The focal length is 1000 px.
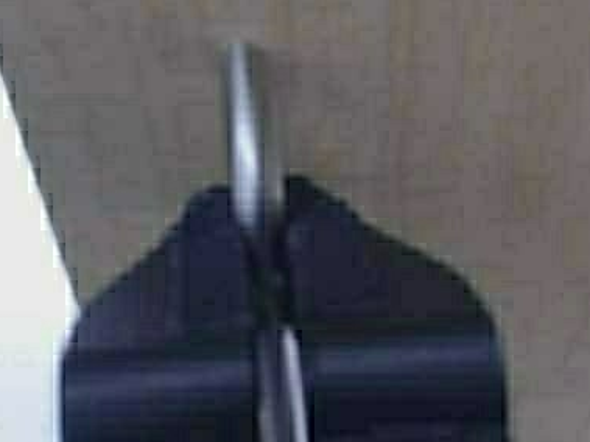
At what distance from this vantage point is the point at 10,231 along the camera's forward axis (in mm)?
742

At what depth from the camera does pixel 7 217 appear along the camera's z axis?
75.1cm

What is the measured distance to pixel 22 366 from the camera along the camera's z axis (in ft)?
2.169

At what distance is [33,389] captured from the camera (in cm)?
64.9

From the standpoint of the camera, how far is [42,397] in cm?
64.4

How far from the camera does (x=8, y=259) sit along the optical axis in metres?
0.723
